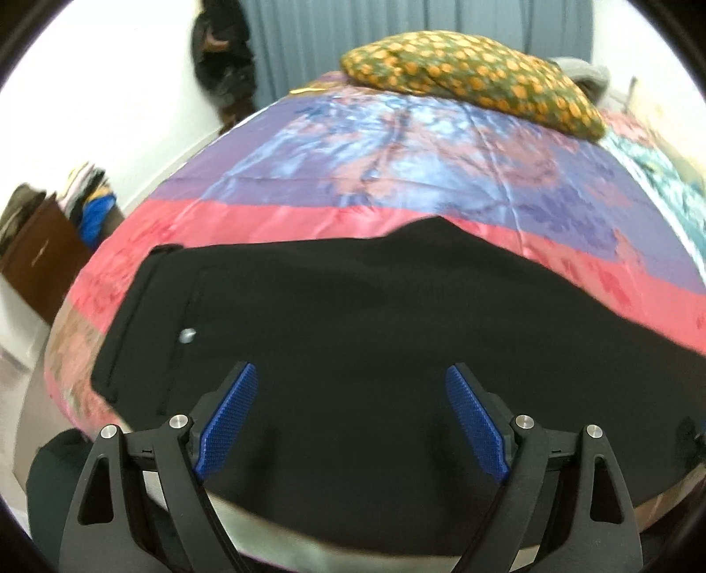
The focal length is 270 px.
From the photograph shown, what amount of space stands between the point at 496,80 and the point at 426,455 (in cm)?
97.5

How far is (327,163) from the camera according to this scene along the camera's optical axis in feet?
1.296

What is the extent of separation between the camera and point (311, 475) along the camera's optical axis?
0.132m

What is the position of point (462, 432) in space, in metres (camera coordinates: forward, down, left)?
(0.140, 0.086, -0.069)

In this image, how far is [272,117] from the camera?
620mm

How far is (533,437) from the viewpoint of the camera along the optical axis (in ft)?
0.195

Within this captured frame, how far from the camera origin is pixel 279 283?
19.8 centimetres

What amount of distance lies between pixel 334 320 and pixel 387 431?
8.5 centimetres

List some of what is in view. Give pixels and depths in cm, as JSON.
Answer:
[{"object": "black pants", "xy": [335, 318], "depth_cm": 19.4}]

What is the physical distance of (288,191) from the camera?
35.3cm

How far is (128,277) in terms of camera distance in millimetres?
270

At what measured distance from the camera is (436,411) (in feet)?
0.492

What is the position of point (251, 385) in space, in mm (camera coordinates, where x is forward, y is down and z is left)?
(111, 42, 43)

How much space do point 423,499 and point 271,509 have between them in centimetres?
9.0

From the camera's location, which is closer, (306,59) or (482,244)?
(482,244)

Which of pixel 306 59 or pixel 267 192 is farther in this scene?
pixel 306 59

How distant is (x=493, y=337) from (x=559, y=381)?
6.7cm
